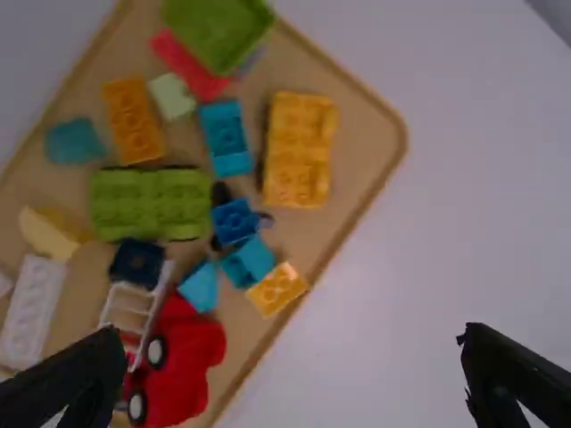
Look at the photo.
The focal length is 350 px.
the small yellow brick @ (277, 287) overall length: 0.05 m
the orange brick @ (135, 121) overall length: 0.06 m
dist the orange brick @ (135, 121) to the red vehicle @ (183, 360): 0.19 m
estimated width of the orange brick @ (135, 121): 0.04 m
